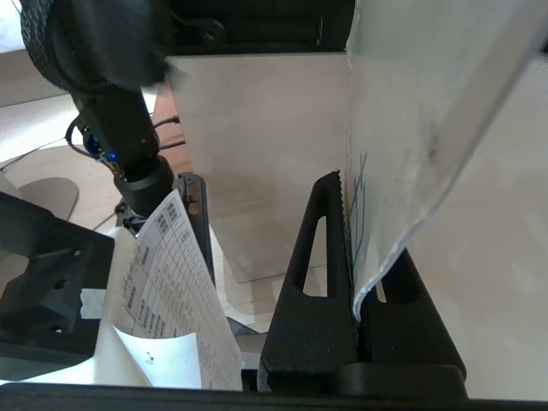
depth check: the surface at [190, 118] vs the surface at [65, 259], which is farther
surface at [190, 118]

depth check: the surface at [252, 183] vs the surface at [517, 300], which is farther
surface at [252, 183]

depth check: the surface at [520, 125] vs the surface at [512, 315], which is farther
surface at [512, 315]

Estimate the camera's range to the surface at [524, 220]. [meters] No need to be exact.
0.29

